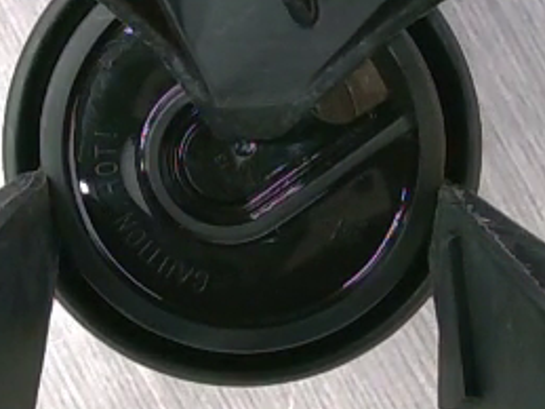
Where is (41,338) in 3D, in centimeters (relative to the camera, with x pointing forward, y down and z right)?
(13.1, 2.0, -3.6)

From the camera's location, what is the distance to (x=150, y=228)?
0.143 meters

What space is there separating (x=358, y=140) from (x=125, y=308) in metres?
0.049

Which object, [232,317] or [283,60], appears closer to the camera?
[283,60]

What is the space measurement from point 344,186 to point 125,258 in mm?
39

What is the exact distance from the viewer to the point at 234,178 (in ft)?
0.470

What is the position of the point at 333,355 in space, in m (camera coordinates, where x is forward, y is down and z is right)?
(0.150, 0.026, 0.011)

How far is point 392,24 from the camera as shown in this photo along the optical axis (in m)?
0.109

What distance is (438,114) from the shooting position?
0.472 feet

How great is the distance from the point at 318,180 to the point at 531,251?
1.72 inches

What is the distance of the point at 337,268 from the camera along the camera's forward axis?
0.478 ft

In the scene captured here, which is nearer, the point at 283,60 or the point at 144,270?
the point at 283,60

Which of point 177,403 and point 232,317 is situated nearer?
point 232,317

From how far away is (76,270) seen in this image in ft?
0.473

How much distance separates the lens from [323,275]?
146mm

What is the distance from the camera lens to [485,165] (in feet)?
0.824

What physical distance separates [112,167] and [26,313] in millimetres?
30

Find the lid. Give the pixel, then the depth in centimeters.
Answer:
[156, 270], 14.4 centimeters
